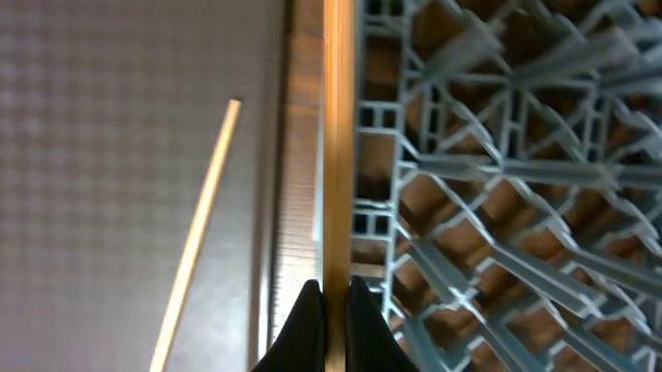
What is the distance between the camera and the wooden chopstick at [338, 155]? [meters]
About 0.083 meters.

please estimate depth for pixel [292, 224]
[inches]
About 9.0 inches.

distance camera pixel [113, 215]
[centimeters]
About 23.5 centimeters.

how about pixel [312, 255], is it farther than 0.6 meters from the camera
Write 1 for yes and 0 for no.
0

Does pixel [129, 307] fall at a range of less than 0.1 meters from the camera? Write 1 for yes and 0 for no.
0

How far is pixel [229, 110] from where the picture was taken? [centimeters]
About 22.4 centimeters.

